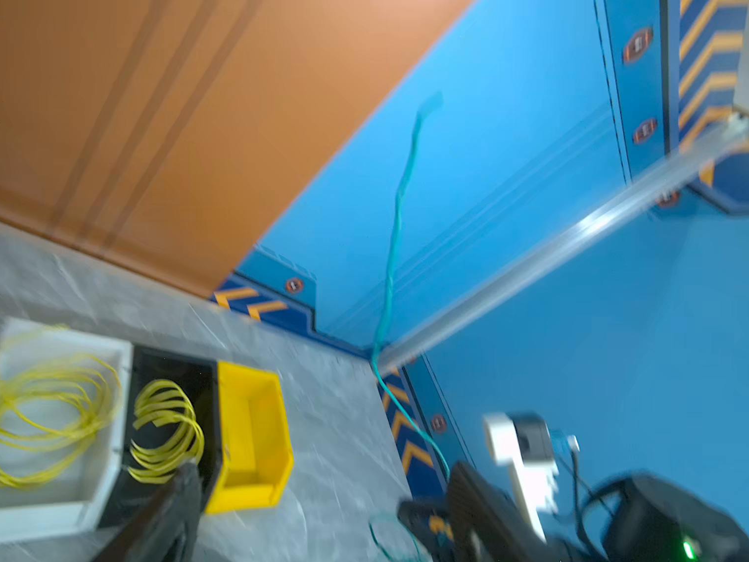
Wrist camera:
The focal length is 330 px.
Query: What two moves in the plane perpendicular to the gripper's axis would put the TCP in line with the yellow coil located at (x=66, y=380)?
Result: Left 31.2 cm / down 18.4 cm.
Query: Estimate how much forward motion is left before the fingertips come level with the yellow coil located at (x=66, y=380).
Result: 25.9 cm.
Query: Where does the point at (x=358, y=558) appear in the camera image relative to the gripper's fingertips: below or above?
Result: Below.
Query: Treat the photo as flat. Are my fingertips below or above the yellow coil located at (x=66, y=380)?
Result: Below.
